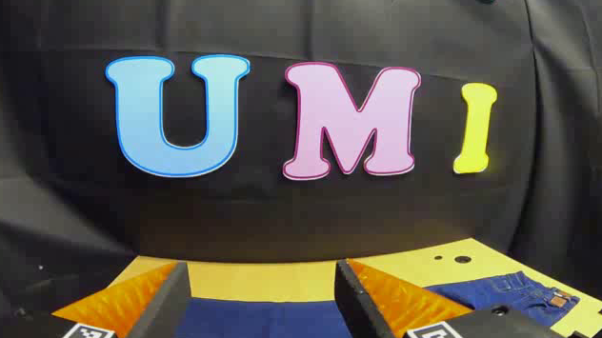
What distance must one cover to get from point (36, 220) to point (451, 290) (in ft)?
3.585

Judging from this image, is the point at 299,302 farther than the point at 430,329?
Yes

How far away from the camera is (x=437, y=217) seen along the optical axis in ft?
2.799

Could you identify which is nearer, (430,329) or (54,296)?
(430,329)

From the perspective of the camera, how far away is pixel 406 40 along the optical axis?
2.224 ft

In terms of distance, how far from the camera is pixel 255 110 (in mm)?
674

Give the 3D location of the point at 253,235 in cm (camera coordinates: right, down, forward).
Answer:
(-12.0, 20.4, 78.8)

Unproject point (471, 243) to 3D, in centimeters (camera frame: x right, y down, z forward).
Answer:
(56.9, 29.6, 87.5)

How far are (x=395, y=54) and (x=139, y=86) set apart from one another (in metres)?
0.621

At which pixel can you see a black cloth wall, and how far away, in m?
(262, 15), 0.596 m

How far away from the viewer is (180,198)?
0.715 m

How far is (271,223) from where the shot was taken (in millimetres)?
780

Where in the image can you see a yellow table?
(262, 280)

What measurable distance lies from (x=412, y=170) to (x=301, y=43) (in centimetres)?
47.0

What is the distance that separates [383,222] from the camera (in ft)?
2.703

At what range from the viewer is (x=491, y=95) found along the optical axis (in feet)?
2.511

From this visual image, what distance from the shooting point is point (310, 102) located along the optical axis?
26.89 inches

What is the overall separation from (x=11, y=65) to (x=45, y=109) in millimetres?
189

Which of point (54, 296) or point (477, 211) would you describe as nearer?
point (54, 296)
